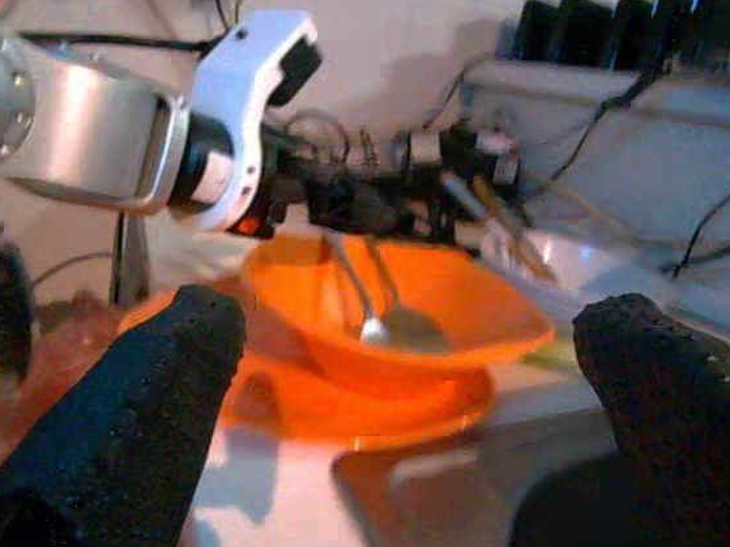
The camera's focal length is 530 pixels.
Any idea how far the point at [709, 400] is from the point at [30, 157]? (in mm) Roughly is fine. Just about 207 millimeters.
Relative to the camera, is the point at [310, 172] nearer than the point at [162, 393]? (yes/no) No.
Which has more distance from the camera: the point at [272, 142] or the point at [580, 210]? The point at [580, 210] is farther.
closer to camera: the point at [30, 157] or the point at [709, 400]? That would be the point at [709, 400].
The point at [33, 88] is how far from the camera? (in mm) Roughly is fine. That's 179 millimeters.
